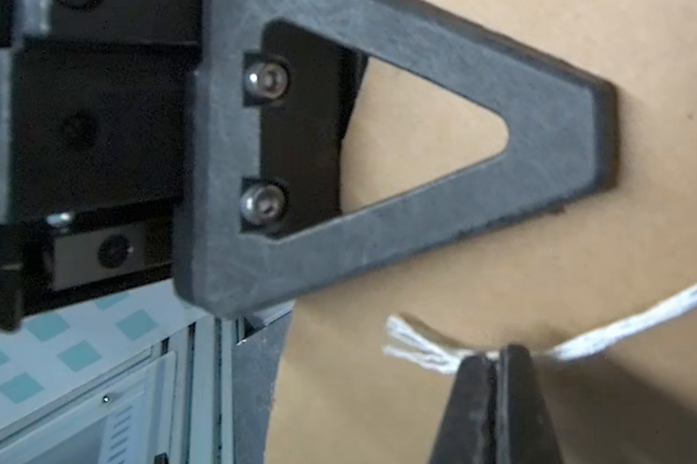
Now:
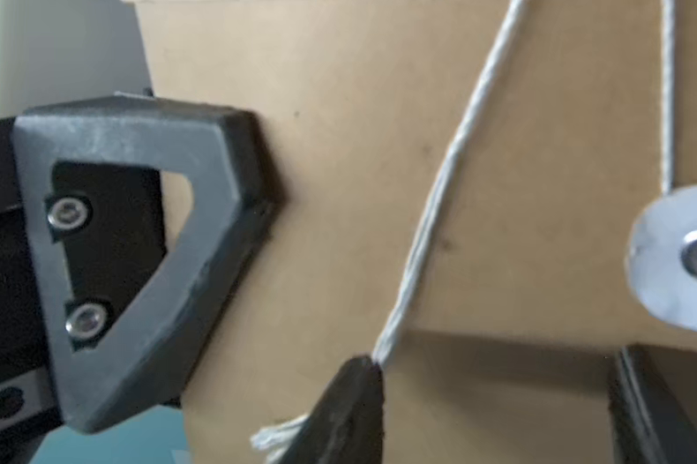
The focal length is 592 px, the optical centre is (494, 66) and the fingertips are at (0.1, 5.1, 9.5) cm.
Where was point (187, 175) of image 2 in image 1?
[505, 118]
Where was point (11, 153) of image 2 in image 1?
out of view
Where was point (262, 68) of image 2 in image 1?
[655, 50]
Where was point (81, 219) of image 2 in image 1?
[280, 89]
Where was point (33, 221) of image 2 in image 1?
[215, 69]
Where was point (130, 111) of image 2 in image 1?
[417, 10]
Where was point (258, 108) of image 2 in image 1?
[626, 85]
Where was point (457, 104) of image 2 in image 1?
out of view
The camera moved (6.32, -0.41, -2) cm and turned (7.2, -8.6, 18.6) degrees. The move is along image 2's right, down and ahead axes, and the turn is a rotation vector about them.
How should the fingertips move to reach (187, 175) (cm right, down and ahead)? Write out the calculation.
In image 1: (505, 118)
Lens distortion: small
Corrected for the turn = (505, 118) rotated by (-7.2, 8.6, -18.6) degrees = (623, 173)
Disparity in x = 623 − 187 = 436 px
Pixels from centre = 623 − 494 = 129 px
Depth = (focal length × move right − pixels from centre × move ahead) / disparity = (592 × 6.32 − 129 × (-2)) / 436 = (3741.44 − (-258)) / 436 = 3999.44 / 436 = 9.2 cm
Right of the camera = (x − centre x) × depth / focal length = (187 − 494) × 9.2 / 592 = -4.8 cm
Down from the camera = (y − centre y) × depth / focal length = (175 − 66) × 9.2 / 592 = 1.7 cm
From the fingertips = (right, down, depth) − fingertips = (-4.8, 1.7, 9.2) − (0.1, 5.1, 9.5) = (-4.9, -3.4, -0.3) cm
Between the fingers? no
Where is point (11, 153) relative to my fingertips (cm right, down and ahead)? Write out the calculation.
In image 1: out of view, so can't triangulate
Depth ≈ 13.2 cm
Right of the camera = (x − centre x) × depth / focal length = (11 − 494) × 13.2 / 592 = -10.8 cm
Down from the camera = (y − centre y) × depth / focal length = (153 − 66) × 13.2 / 592 = 1.9 cm
From the fingertips = (right, down, depth) − fingertips = (-10.8, 1.9, 13.2) − (0.1, 5.1, 9.5) = (-10.9, -3.2, 3.7) cm
Between the fingers? no
